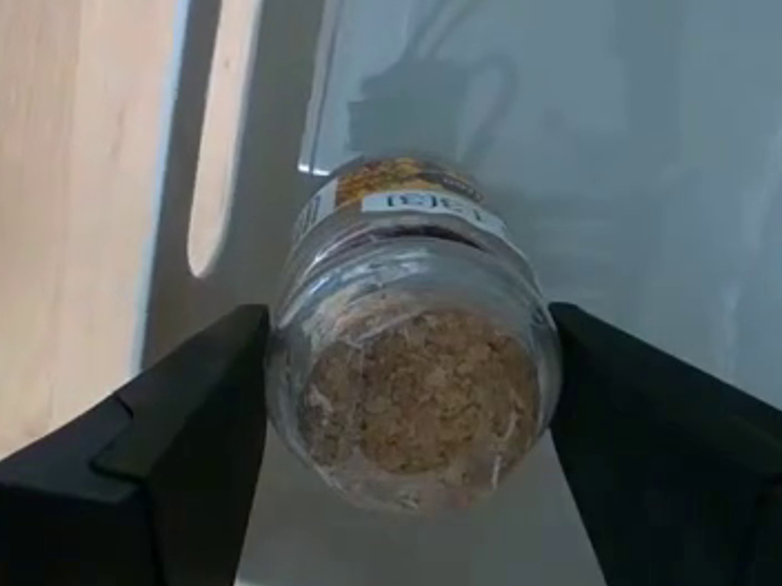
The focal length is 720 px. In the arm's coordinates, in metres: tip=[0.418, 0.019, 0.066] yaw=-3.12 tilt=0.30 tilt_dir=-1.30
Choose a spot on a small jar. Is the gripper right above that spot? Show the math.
Small jar: pixel (409, 360)
Spot straight below the gripper: (401, 347)
Error right in the image ≈ 0.001 m
Error up in the image ≈ 0.004 m
Image right, in the arm's axes = (cos(yaw), sin(yaw)) = (cos(-3.12), sin(-3.12)) = (-1.000, -0.022)
Image up, in the arm's axes = (-sin(yaw), cos(yaw)) = (0.022, -1.000)
Move = error right * image right + error up * image up = 0.001 * (-1.000, -0.022) + 0.004 * (0.022, -1.000) = (-0.001, -0.004) m
Target = tip + move = (0.418, 0.019) + (-0.001, -0.004) = (0.417, 0.015) m
Distance to move = sqrt((-0.001)^2 + (-0.004)^2) = 0.004 m
Lined up (within 0.02 m)? 0.004 < 0.02, so yes
